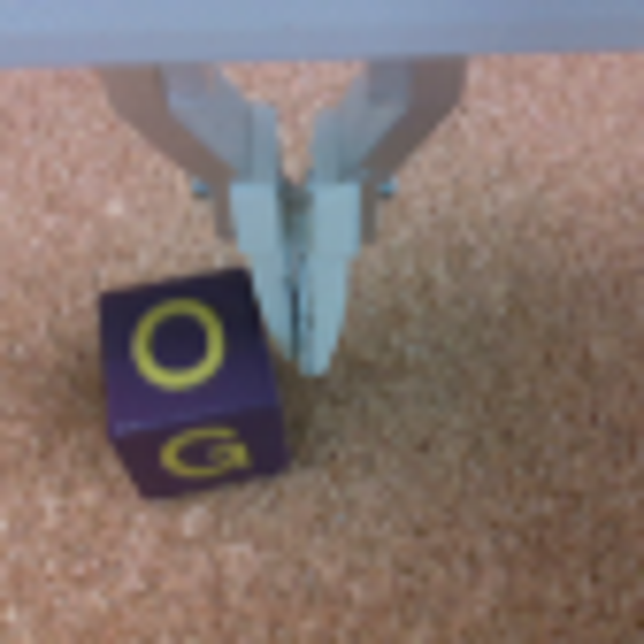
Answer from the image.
For this image, is the camera closer to the surface at (379,272) or not, when compared with the surface at (356,479)? -> no
Say how far the surface at (210,394) is from the surface at (379,272). (Unit: centimetres) -> roughly 7.3 centimetres
camera to the surface at (433,471) distance pls
(Unit: centimetres) -> roughly 18.8 centimetres
Which has the lower depth value, the surface at (34,180) or the surface at (624,463)? -> the surface at (624,463)
